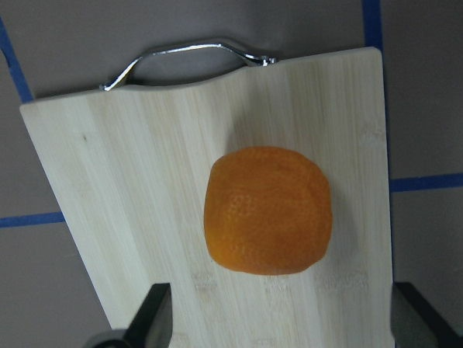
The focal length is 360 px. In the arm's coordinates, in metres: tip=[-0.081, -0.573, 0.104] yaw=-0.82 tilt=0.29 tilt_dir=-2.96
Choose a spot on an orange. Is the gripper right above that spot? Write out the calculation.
Orange: at (267, 217)
Spot straight below the gripper: (281, 266)
Error right in the picture: about -0.007 m
Error up in the picture: about 0.025 m
Picture right, in the arm's axes = (cos(yaw), sin(yaw)) = (cos(-0.82), sin(-0.82)) = (0.682, -0.731)
Picture up, in the arm's axes = (-sin(yaw), cos(yaw)) = (0.731, 0.682)
Move = error right * picture right + error up * picture up = -0.007 * (0.682, -0.731) + 0.025 * (0.731, 0.682) = (0.014, 0.022) m
Target = tip + move = (-0.081, -0.573) + (0.014, 0.022) = (-0.067, -0.551) m
Length of the move = sqrt(0.014^2 + 0.022^2) = 0.026 m
Lined up (within 0.02 m)? 0.026 >= 0.02, so no
